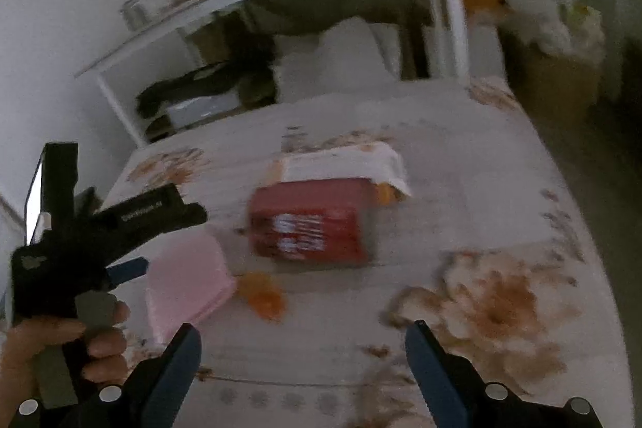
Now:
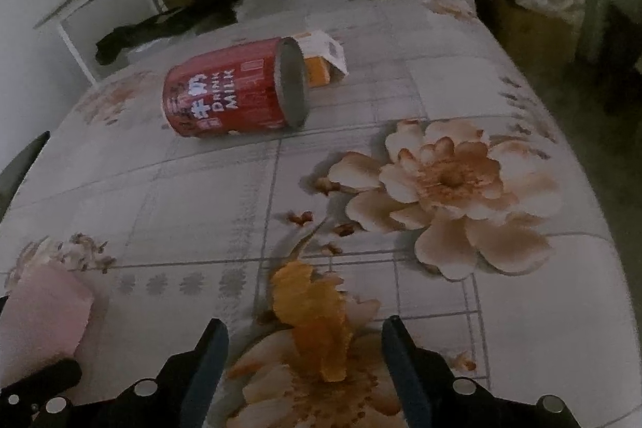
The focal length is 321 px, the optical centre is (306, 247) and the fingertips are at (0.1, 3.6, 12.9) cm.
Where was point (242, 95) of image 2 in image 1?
[328, 240]
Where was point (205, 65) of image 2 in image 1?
[291, 204]
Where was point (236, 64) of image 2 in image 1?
[322, 210]
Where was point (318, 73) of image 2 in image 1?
[383, 198]
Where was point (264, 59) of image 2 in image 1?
[348, 211]
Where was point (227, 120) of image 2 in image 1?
[311, 256]
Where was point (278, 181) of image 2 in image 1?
[357, 314]
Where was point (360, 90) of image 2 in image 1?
[419, 212]
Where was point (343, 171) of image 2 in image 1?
[411, 307]
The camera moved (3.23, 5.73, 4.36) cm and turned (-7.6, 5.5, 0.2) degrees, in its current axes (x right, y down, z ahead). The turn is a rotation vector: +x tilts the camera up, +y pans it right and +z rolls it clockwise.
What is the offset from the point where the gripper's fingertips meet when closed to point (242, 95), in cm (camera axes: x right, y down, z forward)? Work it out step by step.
Same point in image 1: (328, 240)
Lens distortion: too large to triangulate
Estimated depth ≈ 17.3 cm
Right of the camera ≈ -3.8 cm
Down from the camera ≈ -9.1 cm
From the fingertips = (right, down, depth) − fingertips = (-3.8, -9.1, 17.3) − (0.1, 3.6, 12.9) = (-3.9, -12.7, 4.4) cm
Between the fingers? no
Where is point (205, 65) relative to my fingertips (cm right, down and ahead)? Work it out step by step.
Same point in image 1: (291, 204)
Lens distortion: too large to triangulate
Estimated depth ≈ 17.6 cm
Right of the camera ≈ -6.6 cm
Down from the camera ≈ -11.9 cm
From the fingertips = (right, down, depth) − fingertips = (-6.6, -11.9, 17.6) − (0.1, 3.6, 12.9) = (-6.7, -15.5, 4.7) cm
Between the fingers? no
